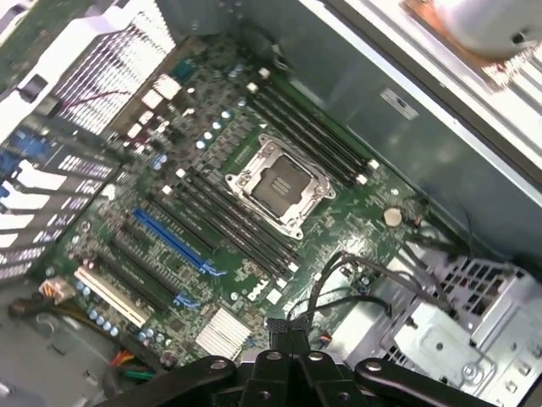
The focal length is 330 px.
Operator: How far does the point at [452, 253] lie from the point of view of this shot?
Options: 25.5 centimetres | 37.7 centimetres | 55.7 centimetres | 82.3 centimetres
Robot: 37.7 centimetres
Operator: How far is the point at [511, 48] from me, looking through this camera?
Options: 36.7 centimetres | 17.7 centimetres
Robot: 36.7 centimetres
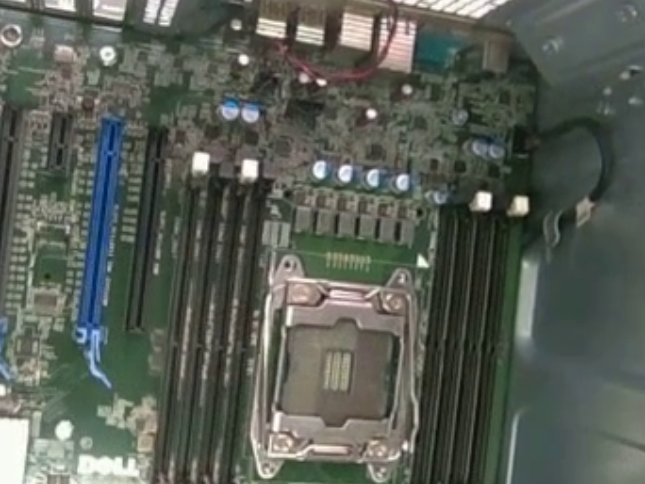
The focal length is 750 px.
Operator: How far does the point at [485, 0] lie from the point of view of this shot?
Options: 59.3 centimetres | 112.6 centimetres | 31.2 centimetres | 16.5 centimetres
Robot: 31.2 centimetres
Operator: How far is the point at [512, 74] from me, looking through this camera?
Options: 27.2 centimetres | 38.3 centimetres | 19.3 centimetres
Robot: 38.3 centimetres
